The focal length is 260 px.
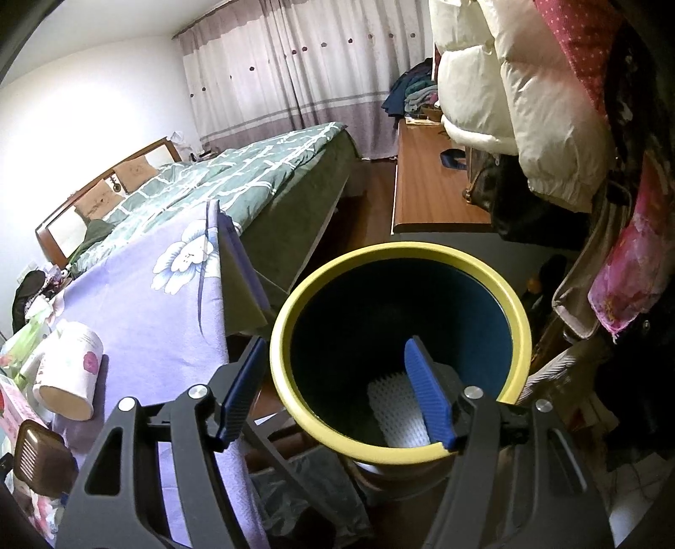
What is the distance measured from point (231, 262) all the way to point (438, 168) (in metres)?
0.734

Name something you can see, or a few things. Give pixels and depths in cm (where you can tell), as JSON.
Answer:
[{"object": "bin", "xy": [291, 330], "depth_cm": 24.6}, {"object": "paper cup", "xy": [72, 372]}]

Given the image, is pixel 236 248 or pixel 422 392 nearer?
pixel 422 392

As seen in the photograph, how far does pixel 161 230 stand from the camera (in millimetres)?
352

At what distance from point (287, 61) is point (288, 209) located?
2488 millimetres

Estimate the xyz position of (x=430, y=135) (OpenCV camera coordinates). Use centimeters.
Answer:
(52.2, -75.9, 118.8)

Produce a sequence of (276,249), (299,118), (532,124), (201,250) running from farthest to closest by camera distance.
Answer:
1. (299,118)
2. (276,249)
3. (201,250)
4. (532,124)

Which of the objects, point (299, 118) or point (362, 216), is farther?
point (299, 118)

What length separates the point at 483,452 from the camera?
0.046m

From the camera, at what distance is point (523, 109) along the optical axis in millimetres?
142

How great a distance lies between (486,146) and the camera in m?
0.243

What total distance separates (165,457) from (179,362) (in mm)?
79

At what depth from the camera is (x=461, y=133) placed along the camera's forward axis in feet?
0.909

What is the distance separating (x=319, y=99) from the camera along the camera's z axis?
2.443 meters

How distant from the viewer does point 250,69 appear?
2.276 metres

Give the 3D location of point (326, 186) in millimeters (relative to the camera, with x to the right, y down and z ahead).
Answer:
(-46, -514, 1424)

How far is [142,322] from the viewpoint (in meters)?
0.217

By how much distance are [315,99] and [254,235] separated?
2476mm
